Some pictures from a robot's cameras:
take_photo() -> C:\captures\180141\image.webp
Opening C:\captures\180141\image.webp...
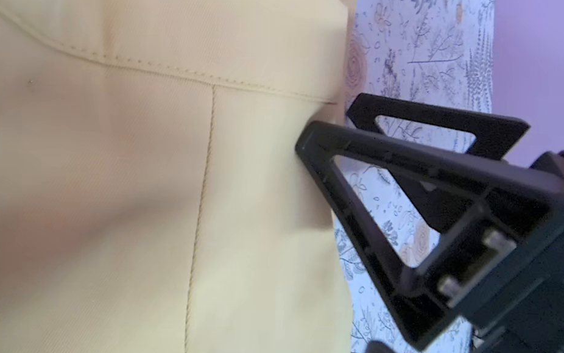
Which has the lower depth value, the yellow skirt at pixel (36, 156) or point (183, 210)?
The yellow skirt at pixel (36, 156).
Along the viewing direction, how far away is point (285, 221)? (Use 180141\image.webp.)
0.179 meters.
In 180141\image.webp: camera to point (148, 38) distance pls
0.112 meters.
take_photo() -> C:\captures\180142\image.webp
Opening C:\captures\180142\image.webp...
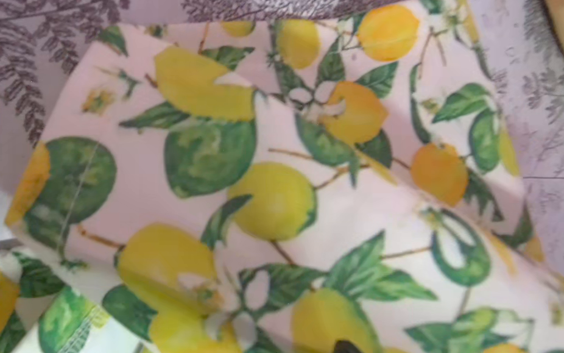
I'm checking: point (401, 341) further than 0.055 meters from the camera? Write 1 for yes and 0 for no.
1
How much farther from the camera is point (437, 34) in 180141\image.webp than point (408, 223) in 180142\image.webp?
0.267 meters.
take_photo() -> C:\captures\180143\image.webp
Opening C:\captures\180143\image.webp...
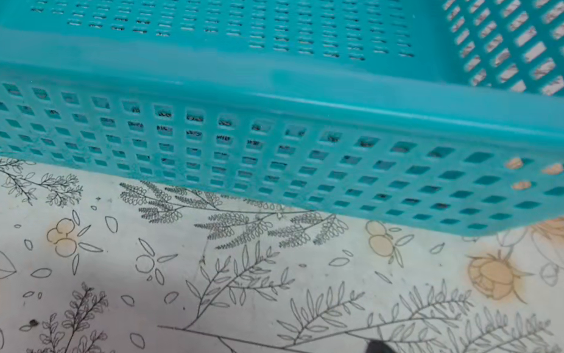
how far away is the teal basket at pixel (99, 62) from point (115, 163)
0.090 meters.
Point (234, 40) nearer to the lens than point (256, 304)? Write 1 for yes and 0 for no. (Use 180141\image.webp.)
1
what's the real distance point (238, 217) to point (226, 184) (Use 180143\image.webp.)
0.022 meters.
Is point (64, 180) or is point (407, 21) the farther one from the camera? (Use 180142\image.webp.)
Point (407, 21).
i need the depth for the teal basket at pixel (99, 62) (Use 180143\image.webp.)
0.091 meters.
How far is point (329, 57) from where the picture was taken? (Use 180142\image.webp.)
0.159 meters.
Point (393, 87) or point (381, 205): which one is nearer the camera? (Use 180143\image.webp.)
Point (393, 87).
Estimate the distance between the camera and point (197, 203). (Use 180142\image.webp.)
0.098 meters.
